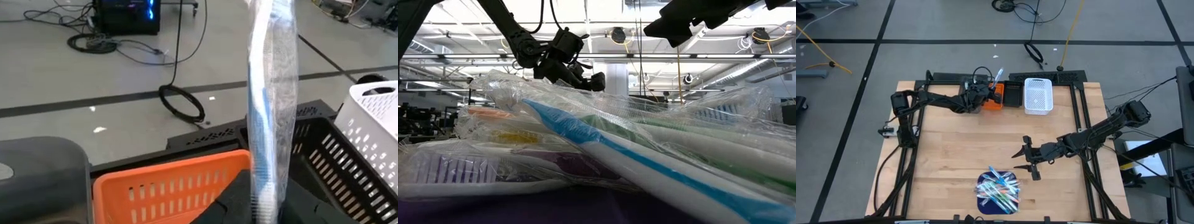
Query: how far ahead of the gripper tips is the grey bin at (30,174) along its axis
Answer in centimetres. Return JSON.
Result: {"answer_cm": 3.4}
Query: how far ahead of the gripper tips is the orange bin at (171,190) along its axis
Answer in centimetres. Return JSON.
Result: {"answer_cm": 6.5}
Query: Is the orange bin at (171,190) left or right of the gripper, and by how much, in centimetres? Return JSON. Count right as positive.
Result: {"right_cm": -5.8}
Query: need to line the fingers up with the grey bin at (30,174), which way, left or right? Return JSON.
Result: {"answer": "left"}
